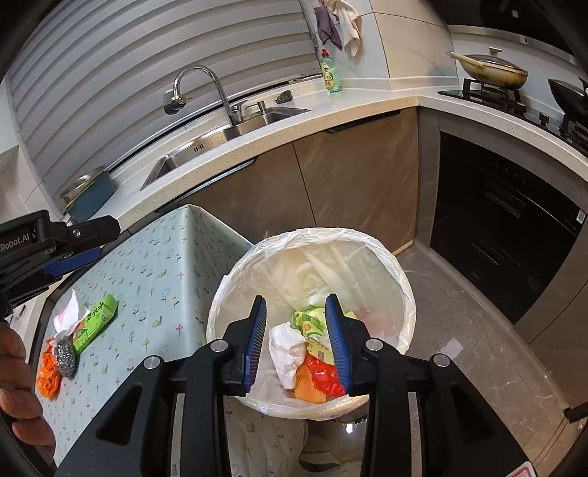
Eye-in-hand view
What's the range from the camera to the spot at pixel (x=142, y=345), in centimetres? 23.2 centimetres
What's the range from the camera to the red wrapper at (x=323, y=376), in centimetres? 32.1 centimetres
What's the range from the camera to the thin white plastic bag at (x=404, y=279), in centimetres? 22.9 centimetres
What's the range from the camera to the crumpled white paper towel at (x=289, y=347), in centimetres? 36.2 centimetres
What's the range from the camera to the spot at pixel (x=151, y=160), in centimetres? 86.7 centimetres
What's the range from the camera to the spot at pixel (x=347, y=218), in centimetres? 79.7 centimetres
